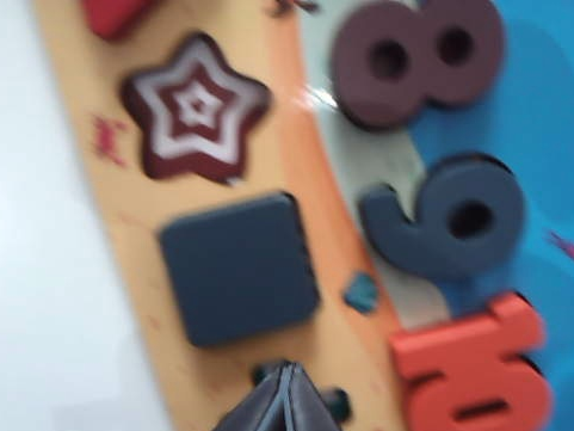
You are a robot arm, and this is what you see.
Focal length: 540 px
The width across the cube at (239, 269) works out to 3.4 cm.
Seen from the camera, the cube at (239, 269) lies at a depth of 13.0 cm.
